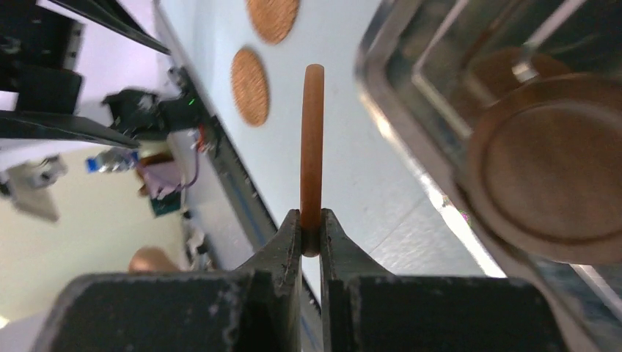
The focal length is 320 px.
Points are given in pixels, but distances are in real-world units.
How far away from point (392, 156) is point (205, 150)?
0.479 metres

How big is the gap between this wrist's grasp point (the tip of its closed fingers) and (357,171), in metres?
0.140

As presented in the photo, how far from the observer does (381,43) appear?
21.6 cm

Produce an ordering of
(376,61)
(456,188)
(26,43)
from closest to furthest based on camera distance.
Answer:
(456,188), (376,61), (26,43)

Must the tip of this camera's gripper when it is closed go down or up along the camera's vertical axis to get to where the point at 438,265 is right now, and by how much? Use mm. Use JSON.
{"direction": "down", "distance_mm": 48}

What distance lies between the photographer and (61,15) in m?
0.266

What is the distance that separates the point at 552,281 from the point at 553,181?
0.198 feet

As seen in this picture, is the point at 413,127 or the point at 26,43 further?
the point at 26,43

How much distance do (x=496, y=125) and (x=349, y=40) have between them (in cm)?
13.4

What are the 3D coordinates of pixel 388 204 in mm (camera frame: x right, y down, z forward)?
(62, 23, 260)

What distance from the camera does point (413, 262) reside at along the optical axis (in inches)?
10.00

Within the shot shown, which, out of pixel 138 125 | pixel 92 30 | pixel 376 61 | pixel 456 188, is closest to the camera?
pixel 456 188

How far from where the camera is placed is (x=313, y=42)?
0.283m

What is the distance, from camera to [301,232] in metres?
0.108

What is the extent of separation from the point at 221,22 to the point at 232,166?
22.3 centimetres

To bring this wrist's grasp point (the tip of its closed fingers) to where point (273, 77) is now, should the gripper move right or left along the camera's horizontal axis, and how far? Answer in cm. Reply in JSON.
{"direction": "left", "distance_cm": 4.4}

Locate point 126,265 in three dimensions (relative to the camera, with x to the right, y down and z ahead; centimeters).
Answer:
(-108.0, 51.1, 180.8)

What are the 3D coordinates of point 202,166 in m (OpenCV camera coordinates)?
(-0.248, -0.023, 0.701)

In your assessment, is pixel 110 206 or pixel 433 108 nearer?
pixel 433 108

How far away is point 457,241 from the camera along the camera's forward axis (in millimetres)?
215

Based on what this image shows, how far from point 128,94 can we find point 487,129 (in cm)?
55.2

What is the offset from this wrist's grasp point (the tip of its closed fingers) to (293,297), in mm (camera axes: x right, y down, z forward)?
(-2, 0, -105)

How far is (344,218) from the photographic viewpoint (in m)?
0.316

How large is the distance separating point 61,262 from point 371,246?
6.297ft

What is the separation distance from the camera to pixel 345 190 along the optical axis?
304 mm

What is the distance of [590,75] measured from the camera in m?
0.134

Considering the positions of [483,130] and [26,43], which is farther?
[26,43]
